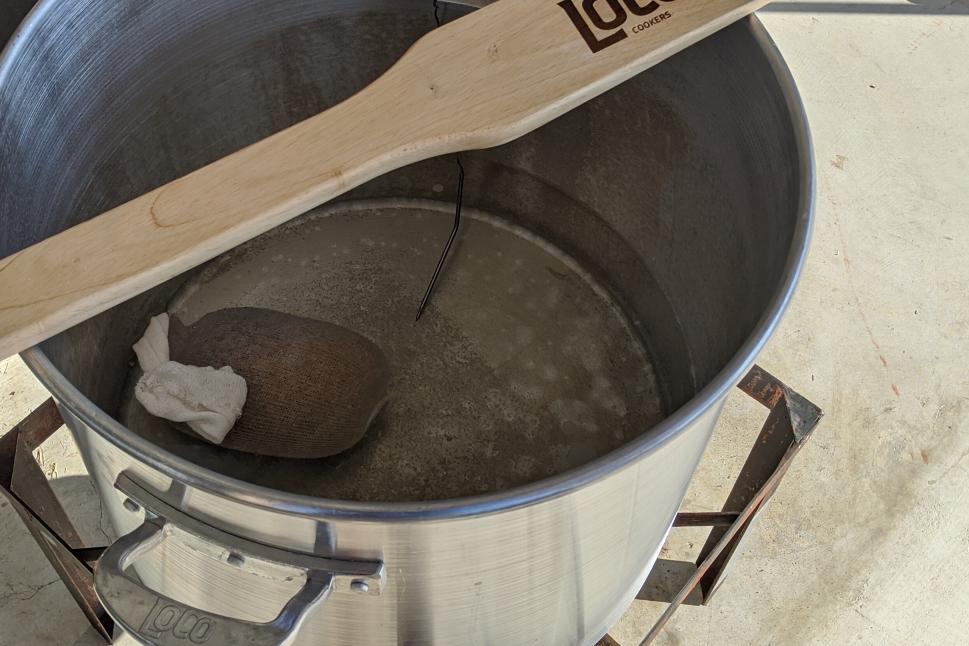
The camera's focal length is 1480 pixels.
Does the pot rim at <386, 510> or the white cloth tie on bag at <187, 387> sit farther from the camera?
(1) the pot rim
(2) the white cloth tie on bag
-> 2
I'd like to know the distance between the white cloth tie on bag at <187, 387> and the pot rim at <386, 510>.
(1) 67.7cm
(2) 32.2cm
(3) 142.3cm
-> 2
